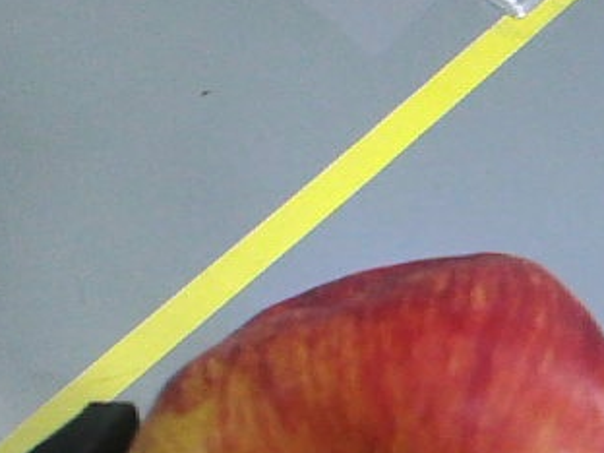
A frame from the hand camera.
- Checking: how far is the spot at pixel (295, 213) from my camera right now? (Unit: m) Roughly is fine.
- The range from the camera to the spot at pixel (295, 213) is 1.3 metres.
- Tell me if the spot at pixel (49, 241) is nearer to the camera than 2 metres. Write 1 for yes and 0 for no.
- 1
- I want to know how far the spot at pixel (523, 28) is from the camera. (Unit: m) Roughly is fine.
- In camera coordinates, the spot at pixel (523, 28) has a depth of 1.3 metres.
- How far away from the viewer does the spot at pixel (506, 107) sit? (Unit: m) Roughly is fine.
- From where the picture was taken, the spot at pixel (506, 107) is about 1.3 metres away.
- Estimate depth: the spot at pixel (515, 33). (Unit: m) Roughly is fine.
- The spot at pixel (515, 33) appears at a camera distance of 1.3 metres.
